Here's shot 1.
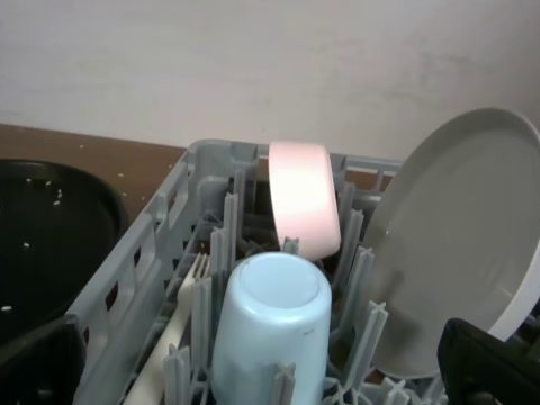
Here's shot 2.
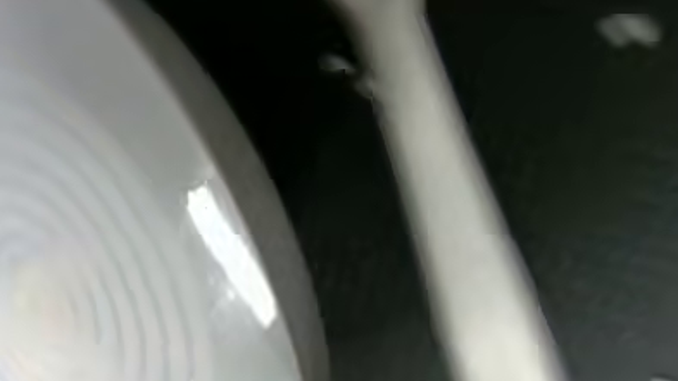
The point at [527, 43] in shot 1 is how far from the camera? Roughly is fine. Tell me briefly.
Roughly 20in.
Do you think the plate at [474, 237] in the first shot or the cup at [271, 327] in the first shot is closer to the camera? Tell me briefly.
Going with the cup.
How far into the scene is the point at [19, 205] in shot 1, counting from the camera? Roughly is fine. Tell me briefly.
Around 17in.
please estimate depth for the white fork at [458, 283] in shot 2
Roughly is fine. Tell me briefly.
Approximately 5in.
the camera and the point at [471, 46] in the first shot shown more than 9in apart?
Yes.
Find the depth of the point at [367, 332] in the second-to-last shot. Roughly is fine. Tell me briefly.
That's 9in.
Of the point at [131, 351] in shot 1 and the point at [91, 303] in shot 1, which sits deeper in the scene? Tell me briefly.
The point at [131, 351] in shot 1 is more distant.
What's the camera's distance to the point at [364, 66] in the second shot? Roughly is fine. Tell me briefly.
Its depth is about 5in.
